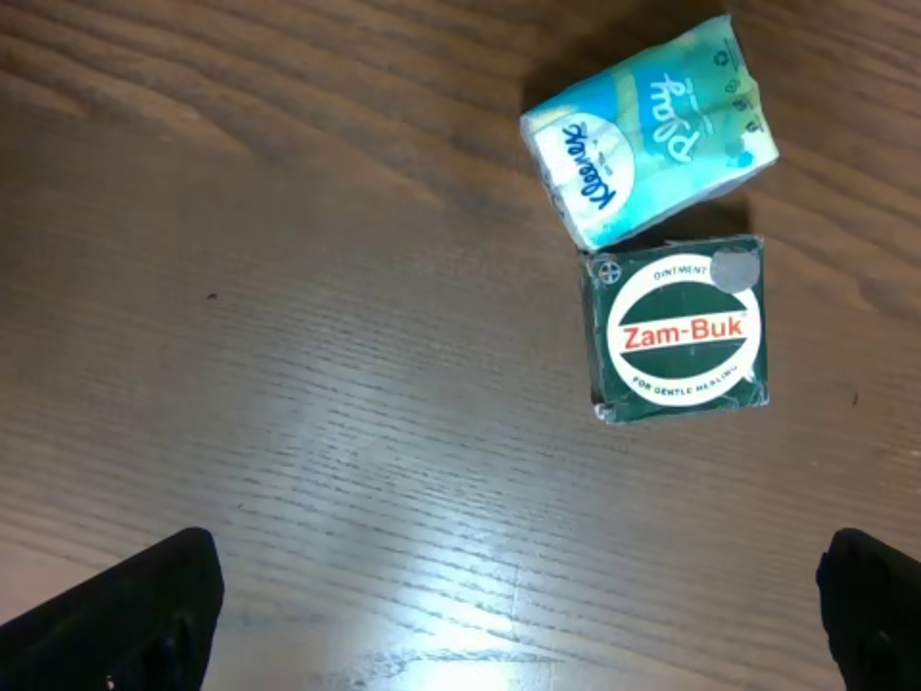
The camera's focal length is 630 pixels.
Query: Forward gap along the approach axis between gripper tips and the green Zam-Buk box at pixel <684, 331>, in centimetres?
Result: approximately 13.3 centimetres
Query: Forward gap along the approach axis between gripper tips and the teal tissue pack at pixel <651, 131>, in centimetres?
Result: approximately 14.1 centimetres
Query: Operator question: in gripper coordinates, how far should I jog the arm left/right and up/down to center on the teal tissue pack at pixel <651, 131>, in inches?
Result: right 1.8 inches, then up 1.8 inches
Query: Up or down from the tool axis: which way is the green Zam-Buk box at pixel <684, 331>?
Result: down
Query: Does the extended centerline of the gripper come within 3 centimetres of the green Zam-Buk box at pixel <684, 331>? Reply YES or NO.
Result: NO
